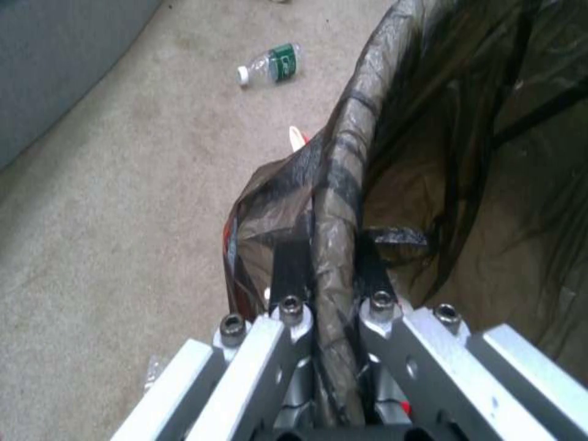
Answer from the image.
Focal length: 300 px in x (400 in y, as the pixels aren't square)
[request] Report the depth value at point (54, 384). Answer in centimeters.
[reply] 40.6 centimeters
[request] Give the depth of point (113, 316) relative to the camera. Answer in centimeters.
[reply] 46.2 centimeters
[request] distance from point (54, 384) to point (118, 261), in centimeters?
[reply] 15.5 centimeters
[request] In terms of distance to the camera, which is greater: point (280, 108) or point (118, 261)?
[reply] Point (280, 108)
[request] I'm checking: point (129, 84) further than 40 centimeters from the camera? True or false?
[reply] True
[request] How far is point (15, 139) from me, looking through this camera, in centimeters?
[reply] 54.4 centimeters
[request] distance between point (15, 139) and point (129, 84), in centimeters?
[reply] 23.7 centimeters
